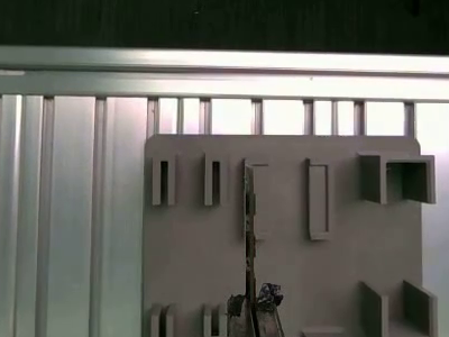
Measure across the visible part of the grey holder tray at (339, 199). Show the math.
Physical size: about 20.7 cm
Edges: (143, 246), (421, 248)
Apparent size = sqrt((421 - 143)^2 + (248 - 246)^2) = 278 px
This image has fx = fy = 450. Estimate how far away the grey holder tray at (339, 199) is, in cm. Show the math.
Distance from the camera = focal length * physical size / apparent size = 450 * 20.7 / 278 = 33.5 cm
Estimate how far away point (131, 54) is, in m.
0.34
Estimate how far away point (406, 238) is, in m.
0.33
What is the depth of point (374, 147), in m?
0.34
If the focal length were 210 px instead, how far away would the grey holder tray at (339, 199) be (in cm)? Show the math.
Distance from the camera = focal length * physical size / apparent size = 210 * 20.7 / 278 = 15.6 cm
